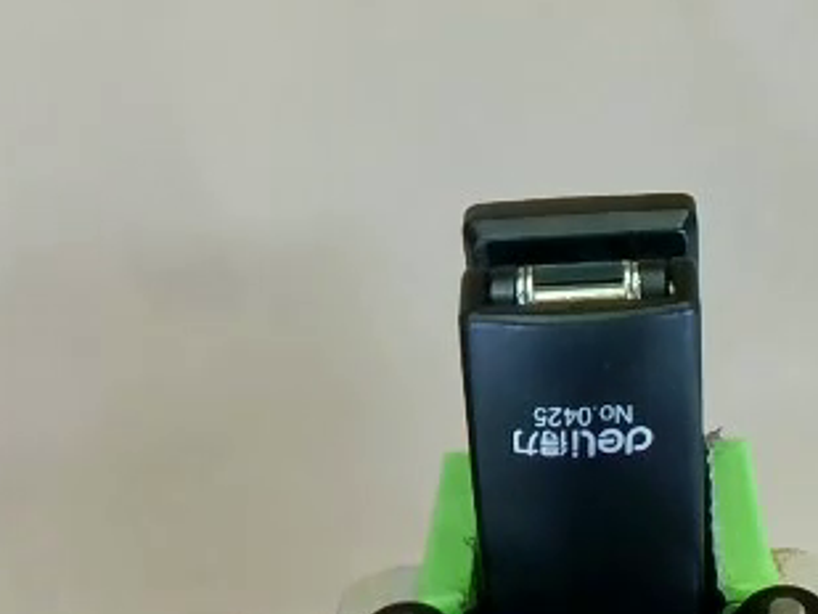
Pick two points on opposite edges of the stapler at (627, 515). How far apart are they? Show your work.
Physical size ≈ 2.8 cm
Opposite edges: (479, 521), (711, 512)
Apparent size = √((711 - 479)² + (521 - 512)²) = 232 px
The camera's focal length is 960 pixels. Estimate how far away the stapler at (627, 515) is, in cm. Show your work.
Depth = focal length · physical size / apparent size = 960 · 2.8 / 232 = 11.6 cm
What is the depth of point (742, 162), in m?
0.34
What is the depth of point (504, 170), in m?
0.32
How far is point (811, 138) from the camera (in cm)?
35.5
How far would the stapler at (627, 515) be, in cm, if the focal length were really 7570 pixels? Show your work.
Depth = focal length · physical size / apparent size = 7570 · 2.8 / 232 = 91.4 cm
